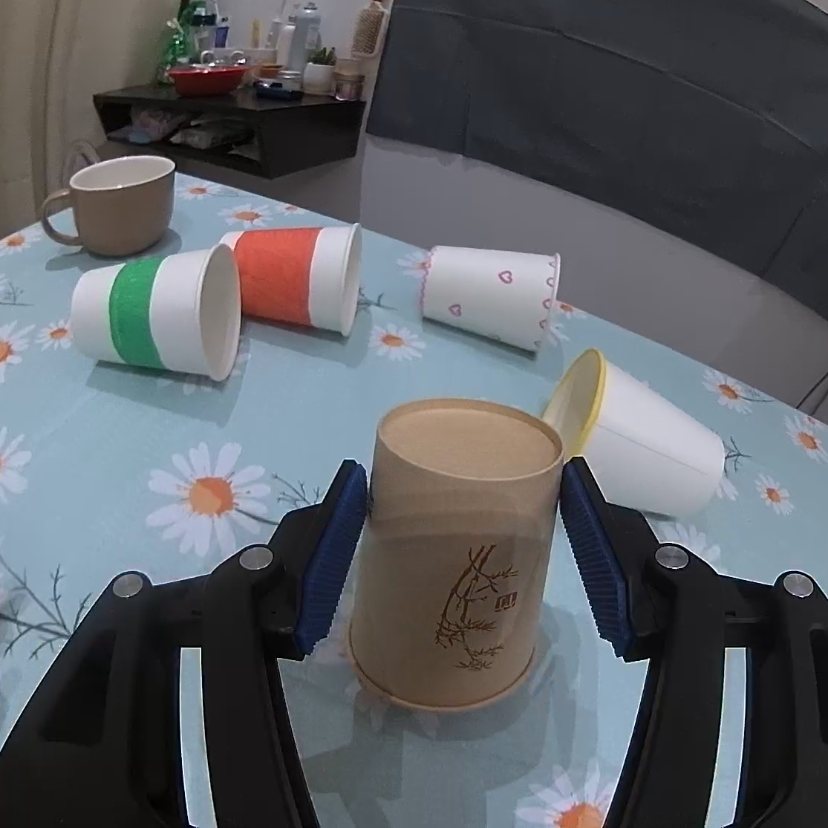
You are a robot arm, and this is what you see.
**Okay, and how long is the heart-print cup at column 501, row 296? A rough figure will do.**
I'd say 9 centimeters.

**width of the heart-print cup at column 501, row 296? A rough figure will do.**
I'd say 6 centimeters.

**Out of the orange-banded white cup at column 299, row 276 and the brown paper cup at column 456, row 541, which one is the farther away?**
I think the orange-banded white cup.

